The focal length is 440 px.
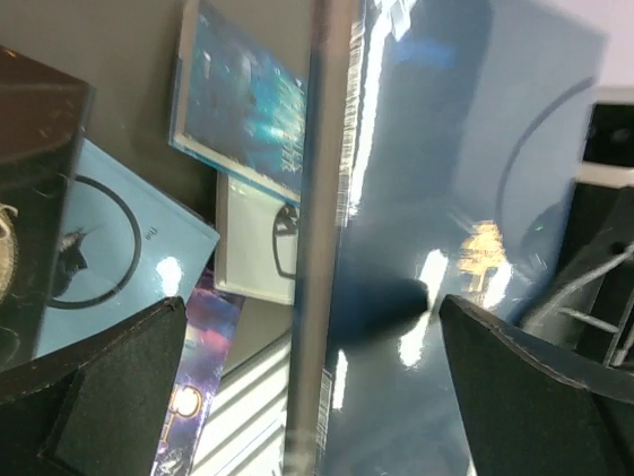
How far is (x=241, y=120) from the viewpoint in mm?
396

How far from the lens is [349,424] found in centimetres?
13.5

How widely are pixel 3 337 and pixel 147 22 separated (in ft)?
0.910

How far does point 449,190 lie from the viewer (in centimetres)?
14.6

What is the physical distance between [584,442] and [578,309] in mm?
182

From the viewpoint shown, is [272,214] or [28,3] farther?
[272,214]

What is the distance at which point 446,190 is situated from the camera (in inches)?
5.71

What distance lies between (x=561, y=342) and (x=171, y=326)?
0.192 m

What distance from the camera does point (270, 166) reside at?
416mm

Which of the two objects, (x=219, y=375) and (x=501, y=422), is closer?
(x=501, y=422)

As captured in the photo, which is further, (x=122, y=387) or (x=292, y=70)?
(x=292, y=70)

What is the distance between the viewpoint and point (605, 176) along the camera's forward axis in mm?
263

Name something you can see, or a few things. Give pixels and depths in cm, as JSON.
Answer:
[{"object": "teal book", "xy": [241, 103], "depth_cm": 40.1}, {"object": "light blue book", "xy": [112, 250], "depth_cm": 30.5}]

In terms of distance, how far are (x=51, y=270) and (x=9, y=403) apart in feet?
0.751

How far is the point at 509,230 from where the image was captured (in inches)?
6.91

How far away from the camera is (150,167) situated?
1.201 ft

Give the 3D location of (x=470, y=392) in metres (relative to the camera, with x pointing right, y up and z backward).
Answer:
(0.042, -0.042, -0.120)

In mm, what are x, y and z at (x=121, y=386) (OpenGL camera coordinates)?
(-45, -34, -100)
